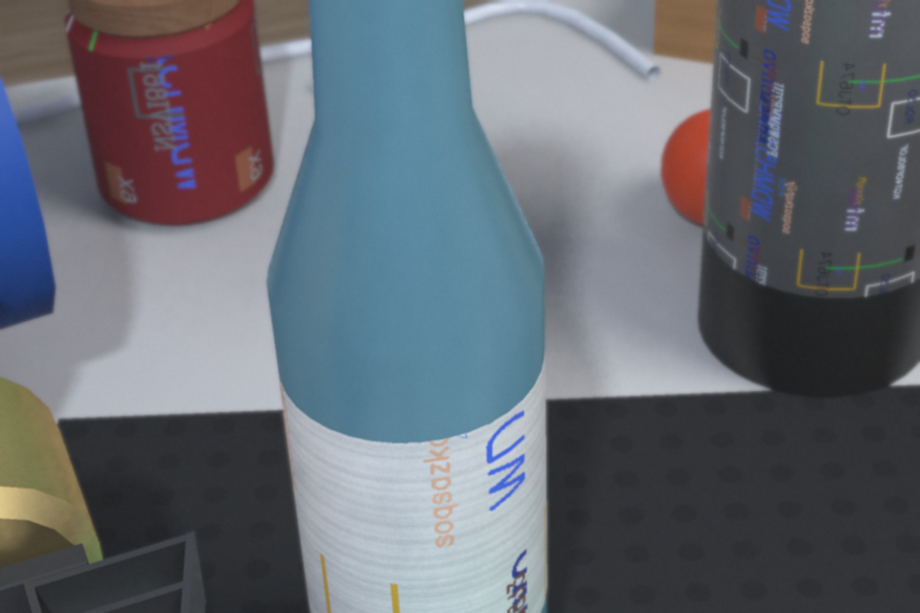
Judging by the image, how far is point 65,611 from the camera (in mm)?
335

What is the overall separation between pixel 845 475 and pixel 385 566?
184mm

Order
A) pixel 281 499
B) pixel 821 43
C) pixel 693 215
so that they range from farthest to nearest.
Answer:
pixel 693 215
pixel 281 499
pixel 821 43

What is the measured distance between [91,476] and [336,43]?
0.24 metres

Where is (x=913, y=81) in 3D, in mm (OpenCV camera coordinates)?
(125, -62, 464)

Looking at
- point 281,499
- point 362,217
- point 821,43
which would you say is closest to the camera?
point 362,217

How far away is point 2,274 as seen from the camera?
441 millimetres

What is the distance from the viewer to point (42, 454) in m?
0.34

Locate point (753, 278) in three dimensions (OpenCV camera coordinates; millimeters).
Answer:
(90, -9, 516)

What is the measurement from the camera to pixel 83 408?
21.35 inches

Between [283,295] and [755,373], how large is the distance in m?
0.23

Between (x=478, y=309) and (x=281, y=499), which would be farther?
(x=281, y=499)

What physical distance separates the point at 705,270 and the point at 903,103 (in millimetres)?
97

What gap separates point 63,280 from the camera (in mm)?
598

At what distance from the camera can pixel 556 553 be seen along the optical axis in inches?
19.04

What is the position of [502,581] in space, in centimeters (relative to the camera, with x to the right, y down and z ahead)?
(1.0, 6.4, 38.8)

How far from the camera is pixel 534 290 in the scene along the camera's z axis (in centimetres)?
35.3

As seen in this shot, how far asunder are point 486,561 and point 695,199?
0.787 ft

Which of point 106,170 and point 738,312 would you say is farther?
point 106,170

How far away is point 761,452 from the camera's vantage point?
0.51 meters

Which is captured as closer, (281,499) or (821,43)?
(821,43)

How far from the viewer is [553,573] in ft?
1.57

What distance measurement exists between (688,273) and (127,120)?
20.4 cm
